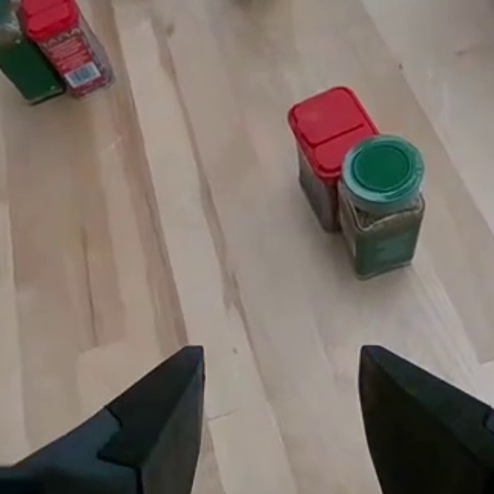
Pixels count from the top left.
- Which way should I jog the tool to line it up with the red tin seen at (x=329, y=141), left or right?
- right
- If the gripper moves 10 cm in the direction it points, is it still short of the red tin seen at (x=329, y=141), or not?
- yes
